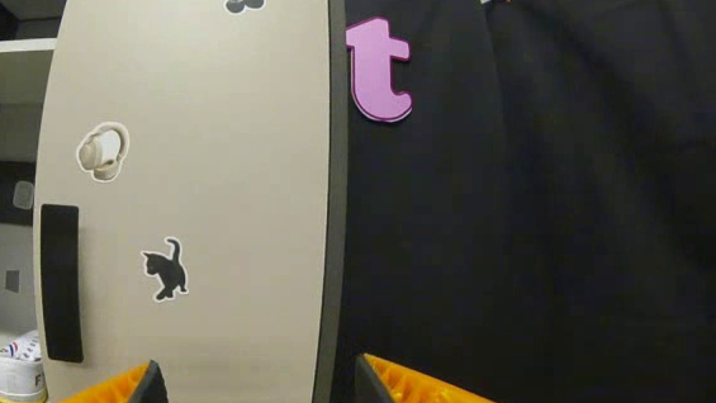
Which of the spot at pixel <175, 118> and the spot at pixel <549, 166> is at the front, depth-wise?
The spot at pixel <175, 118>
What's the depth to the spot at pixel <243, 143>? No need to be exact.
~333 mm
Who's farther from the camera here, the spot at pixel <577, 53> or the spot at pixel <103, 379>?
The spot at pixel <577, 53>
What's the distance from my viewpoint to the spot at pixel <48, 304>? No need to be exact.
~231 mm
please estimate depth for the spot at pixel <114, 122>
No need to be exact.
~286 mm
